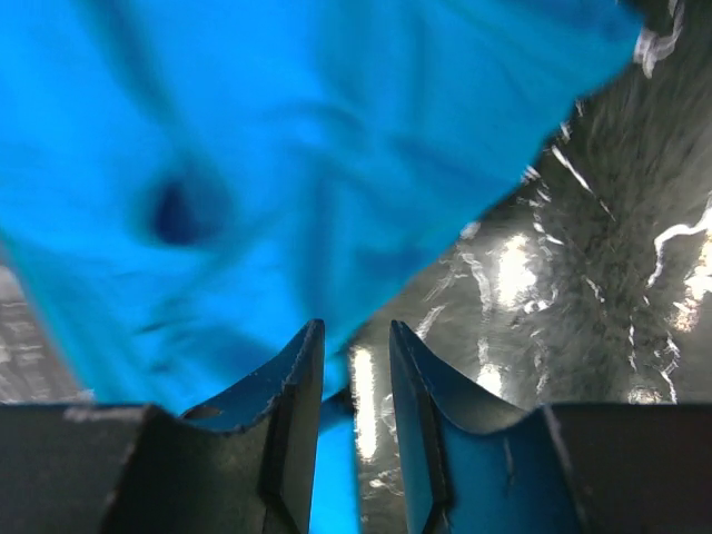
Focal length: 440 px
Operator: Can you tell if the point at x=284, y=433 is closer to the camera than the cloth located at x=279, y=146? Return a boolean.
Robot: true
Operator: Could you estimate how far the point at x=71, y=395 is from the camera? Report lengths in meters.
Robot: Around 0.336 m.
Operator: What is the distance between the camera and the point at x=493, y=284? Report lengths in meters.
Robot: It's roughly 0.169 m from the lens.
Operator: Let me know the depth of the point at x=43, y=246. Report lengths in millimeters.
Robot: The depth is 225 mm.
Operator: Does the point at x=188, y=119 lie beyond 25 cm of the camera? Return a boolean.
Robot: false
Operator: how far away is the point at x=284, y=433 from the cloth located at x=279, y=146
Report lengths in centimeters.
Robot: That's roughly 11.7 cm.
